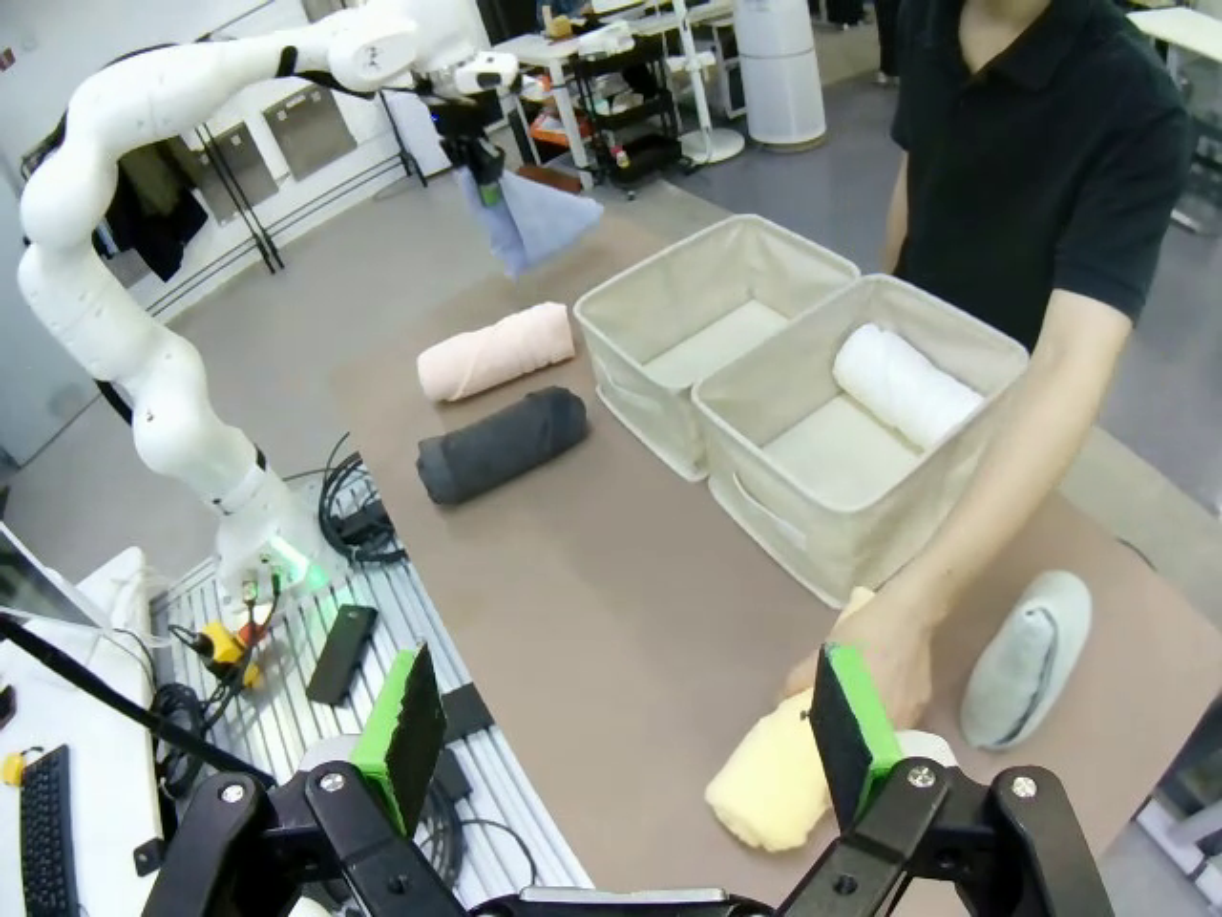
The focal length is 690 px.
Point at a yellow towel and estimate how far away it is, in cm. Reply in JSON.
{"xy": [770, 793], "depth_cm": 46.2}
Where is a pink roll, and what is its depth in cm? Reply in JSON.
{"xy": [468, 363], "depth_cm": 91.0}
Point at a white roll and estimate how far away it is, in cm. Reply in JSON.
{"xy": [913, 400], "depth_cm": 66.9}
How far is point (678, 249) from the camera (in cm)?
83.3
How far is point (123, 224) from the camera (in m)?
3.076
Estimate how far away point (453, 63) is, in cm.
72.7
